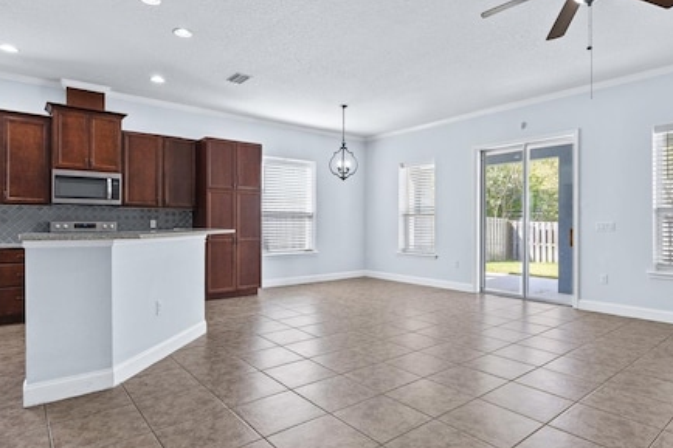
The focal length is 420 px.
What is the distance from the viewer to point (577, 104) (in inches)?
219

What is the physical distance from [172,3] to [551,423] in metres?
4.09

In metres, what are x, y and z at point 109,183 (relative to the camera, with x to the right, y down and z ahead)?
(-2.91, -0.51, 5.44)

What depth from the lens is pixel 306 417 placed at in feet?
8.07

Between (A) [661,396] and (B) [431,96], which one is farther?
(B) [431,96]

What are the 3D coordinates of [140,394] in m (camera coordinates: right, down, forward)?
(-1.31, 1.14, 2.80)

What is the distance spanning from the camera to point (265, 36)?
4.08 meters

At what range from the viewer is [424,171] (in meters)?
7.84

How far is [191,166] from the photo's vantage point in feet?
21.2

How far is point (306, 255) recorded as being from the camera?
7939 millimetres

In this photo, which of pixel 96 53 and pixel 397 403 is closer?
pixel 397 403

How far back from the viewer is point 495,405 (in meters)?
2.59

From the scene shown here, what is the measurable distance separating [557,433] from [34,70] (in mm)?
6307

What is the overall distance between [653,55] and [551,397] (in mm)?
3949

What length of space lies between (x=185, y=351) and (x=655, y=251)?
5307mm

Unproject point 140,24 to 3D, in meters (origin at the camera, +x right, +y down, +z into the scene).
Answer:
(-1.77, -1.81, 3.86)

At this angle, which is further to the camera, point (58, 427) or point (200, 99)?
point (200, 99)

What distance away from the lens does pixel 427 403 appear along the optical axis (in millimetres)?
2619

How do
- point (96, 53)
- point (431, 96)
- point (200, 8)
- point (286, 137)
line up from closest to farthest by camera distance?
point (200, 8)
point (96, 53)
point (431, 96)
point (286, 137)

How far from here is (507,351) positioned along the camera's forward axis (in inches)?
145

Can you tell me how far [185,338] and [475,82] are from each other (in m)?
4.56

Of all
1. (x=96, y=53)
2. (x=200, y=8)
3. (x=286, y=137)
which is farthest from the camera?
(x=286, y=137)

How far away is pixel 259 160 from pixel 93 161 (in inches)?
93.1
